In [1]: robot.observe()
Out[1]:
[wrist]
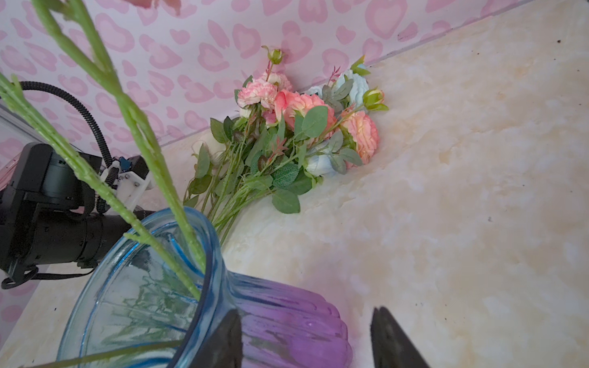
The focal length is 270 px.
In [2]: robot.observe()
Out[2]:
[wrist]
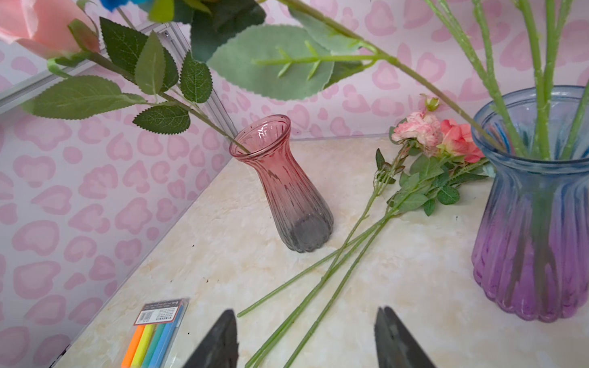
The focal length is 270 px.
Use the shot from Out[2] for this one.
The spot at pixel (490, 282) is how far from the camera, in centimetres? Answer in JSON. {"estimate_cm": 30.3}
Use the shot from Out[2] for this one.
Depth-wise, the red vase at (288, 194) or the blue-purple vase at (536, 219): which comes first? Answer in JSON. {"estimate": "blue-purple vase"}
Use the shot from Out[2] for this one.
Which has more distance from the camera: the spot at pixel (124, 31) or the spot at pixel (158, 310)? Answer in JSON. {"estimate": "spot at pixel (158, 310)"}
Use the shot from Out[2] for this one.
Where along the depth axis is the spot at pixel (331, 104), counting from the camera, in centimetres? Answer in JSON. {"estimate_cm": 69.2}
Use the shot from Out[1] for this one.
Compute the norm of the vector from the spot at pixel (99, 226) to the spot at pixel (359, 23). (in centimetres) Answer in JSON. {"estimate_cm": 50.8}
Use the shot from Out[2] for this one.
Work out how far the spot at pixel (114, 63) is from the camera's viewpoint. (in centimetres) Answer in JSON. {"estimate_cm": 22.5}
